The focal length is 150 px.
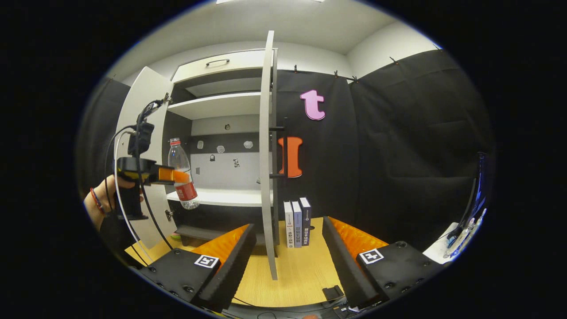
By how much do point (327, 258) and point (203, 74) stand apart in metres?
1.074

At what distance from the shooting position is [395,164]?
67.9 centimetres

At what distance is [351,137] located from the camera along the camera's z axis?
925 mm

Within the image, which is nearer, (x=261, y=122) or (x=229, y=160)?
(x=261, y=122)

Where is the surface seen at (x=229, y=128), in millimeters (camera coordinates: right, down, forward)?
(-290, -207, 689)

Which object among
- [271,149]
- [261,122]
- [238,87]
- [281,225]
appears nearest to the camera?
[261,122]

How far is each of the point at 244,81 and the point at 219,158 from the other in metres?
0.467

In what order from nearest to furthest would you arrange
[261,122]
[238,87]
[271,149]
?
1. [261,122]
2. [271,149]
3. [238,87]

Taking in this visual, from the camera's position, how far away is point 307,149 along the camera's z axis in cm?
89.9

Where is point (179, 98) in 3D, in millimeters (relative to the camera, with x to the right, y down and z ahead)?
(-532, -372, 497)

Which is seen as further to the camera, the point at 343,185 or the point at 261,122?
the point at 343,185

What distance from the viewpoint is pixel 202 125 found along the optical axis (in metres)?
0.670

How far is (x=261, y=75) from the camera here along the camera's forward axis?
0.522 m

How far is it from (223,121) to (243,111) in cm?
14.1

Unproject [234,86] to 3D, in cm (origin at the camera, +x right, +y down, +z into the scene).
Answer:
(-25.9, -45.4, 60.1)

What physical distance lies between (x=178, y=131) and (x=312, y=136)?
2.640 feet

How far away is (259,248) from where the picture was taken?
1.825ft

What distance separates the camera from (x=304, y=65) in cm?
98.6

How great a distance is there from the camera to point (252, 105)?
1.831ft

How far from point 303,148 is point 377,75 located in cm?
89.4

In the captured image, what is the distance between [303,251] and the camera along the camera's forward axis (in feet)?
1.772

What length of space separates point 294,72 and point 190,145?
37.10 inches

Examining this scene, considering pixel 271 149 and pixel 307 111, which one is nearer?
pixel 271 149
